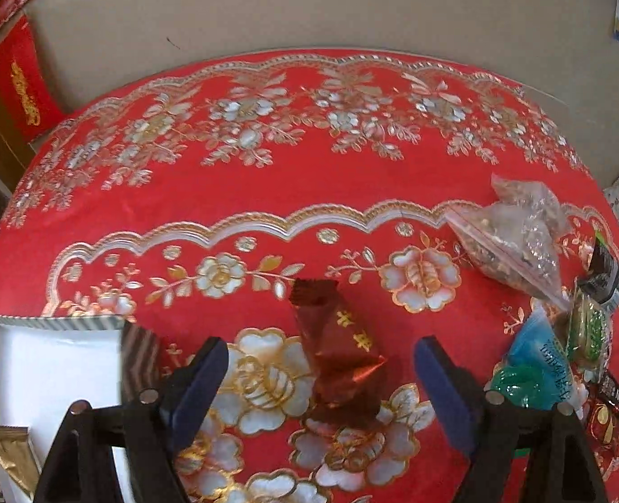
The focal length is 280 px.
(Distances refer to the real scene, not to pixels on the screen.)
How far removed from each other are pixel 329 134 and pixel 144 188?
6.23 inches

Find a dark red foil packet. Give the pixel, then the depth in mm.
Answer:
[340,351], 100 mm

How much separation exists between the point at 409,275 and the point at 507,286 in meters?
0.074

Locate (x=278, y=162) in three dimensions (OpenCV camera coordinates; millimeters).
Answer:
(-23, -66, 198)

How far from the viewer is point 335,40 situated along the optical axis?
12.53 inches

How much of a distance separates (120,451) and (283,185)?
8.02 inches

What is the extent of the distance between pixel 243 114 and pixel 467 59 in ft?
1.288

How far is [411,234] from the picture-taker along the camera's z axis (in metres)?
0.167

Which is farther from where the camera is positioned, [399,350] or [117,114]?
[117,114]

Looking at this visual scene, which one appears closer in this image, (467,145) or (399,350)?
(399,350)

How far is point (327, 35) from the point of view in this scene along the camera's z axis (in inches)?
12.22

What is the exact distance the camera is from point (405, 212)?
0.175 metres

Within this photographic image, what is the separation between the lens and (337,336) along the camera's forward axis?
10.3cm

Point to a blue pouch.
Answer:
(545, 360)

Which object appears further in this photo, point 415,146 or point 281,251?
point 415,146

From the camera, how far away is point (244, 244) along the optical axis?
0.165 m

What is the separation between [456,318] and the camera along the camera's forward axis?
0.460 feet

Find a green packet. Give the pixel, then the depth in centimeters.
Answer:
(515, 385), 10.2 centimeters

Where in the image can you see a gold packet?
(10, 455)

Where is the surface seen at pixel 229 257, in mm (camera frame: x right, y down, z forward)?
(-48, 3, 161)

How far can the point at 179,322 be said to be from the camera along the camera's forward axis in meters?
0.141

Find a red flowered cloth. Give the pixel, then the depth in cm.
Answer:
[253, 190], 18.5 cm
